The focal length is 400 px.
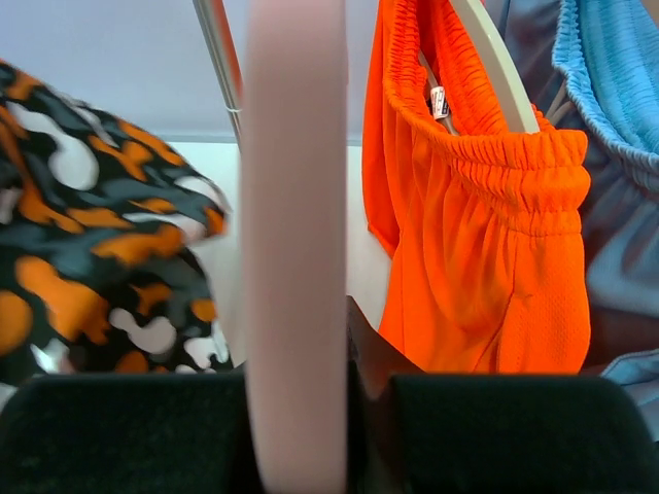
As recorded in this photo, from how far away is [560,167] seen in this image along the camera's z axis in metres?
0.162

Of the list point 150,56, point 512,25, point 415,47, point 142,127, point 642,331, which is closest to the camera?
point 642,331

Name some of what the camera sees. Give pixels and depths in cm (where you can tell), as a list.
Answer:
- bare pink hanger [296,207]
- orange shorts [484,226]: 22.8 cm

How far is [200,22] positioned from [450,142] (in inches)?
8.05

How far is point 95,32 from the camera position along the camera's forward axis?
24.01 inches

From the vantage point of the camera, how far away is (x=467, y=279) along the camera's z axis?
0.868 ft

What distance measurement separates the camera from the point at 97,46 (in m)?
0.633

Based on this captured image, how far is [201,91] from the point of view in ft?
2.270

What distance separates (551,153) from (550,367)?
8.8 cm

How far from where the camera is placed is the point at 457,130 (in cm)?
30.9

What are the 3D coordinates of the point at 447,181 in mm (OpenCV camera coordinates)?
(80, -49, 284)

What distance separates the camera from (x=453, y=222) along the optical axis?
273mm

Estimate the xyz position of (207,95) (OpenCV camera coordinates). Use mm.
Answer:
(-220, -273, 700)

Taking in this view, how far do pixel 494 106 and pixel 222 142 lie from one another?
60.8 cm

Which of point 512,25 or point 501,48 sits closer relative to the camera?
point 501,48

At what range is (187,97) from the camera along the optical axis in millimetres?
710

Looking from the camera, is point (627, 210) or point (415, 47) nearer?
point (627, 210)

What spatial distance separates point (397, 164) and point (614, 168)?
227mm
